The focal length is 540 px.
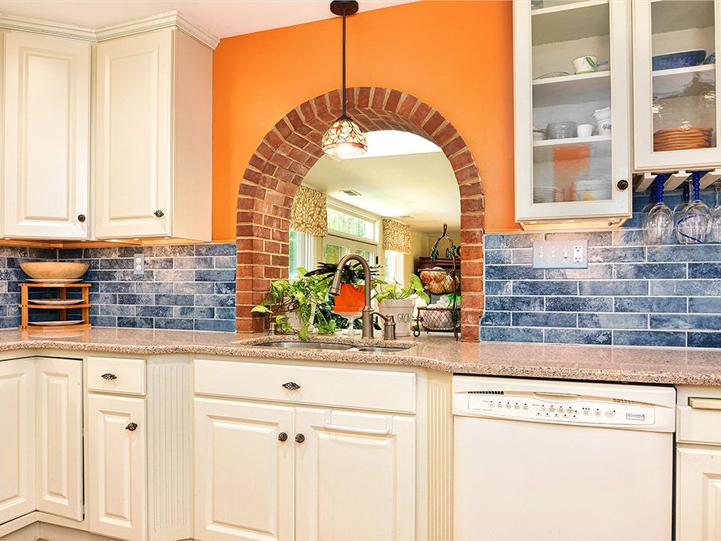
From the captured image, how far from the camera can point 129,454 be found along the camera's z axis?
2203 millimetres

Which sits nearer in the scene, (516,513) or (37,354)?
(516,513)

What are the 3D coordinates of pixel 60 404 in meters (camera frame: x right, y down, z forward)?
(-1.30, 0.58, 2.31)

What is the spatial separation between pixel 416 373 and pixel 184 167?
1.58 metres

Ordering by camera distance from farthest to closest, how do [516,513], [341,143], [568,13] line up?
[341,143] > [568,13] > [516,513]

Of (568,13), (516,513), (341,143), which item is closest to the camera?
(516,513)

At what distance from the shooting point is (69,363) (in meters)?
2.30

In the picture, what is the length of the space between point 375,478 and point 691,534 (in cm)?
96

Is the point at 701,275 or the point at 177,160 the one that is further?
the point at 177,160

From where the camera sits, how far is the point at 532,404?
1.69 meters

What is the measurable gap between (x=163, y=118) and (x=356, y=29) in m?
1.03

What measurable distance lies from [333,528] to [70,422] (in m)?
1.24

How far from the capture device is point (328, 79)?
2667 millimetres

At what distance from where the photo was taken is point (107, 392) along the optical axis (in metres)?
2.25

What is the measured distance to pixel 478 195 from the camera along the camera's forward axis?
2.35 meters

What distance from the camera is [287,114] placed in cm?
273

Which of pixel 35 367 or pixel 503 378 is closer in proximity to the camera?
pixel 503 378

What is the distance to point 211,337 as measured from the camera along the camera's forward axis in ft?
8.23

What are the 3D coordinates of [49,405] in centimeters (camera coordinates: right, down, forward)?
(-136, 59, 233)

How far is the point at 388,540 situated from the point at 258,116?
6.81ft

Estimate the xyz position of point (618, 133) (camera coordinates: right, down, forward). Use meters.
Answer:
(0.91, -0.48, 1.92)

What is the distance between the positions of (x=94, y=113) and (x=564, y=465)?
2.64 m

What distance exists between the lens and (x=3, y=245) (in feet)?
9.44
